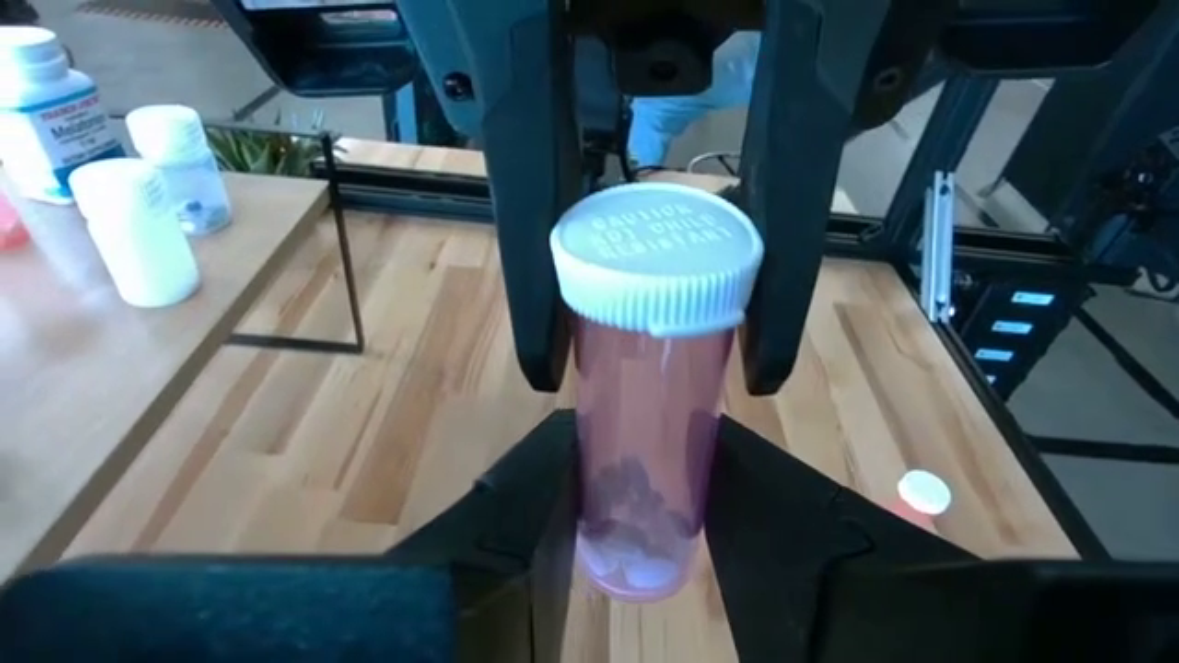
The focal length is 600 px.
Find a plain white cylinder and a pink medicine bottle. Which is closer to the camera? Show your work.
Plain white cylinder: at (116, 185), depth ≈ 25.2 cm
Pink medicine bottle: at (656, 247), depth ≈ 7.8 cm
Comparison: 7.8 < 25.2
Answer: pink medicine bottle
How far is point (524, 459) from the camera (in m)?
0.082
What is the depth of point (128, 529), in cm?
34.8
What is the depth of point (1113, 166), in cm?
64.3
